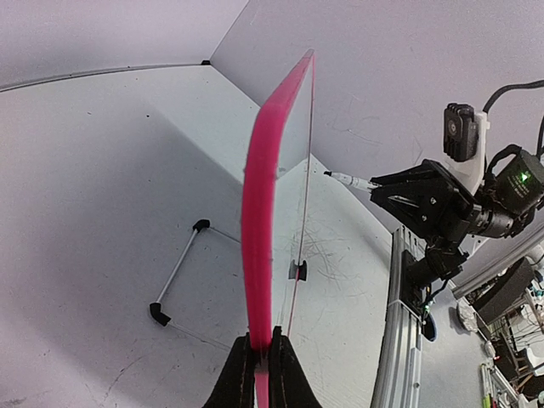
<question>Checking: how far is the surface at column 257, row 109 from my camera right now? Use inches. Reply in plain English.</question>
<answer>The depth is 29.1 in.</answer>
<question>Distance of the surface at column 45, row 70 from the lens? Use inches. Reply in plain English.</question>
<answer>The depth is 14.3 in.</answer>
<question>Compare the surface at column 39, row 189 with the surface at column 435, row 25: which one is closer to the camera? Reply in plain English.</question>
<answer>It's the surface at column 39, row 189.</answer>
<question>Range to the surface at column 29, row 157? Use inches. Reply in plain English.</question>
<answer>10.7 in, roughly.</answer>
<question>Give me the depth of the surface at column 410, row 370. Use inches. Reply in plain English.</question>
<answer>It's 16.0 in away.</answer>
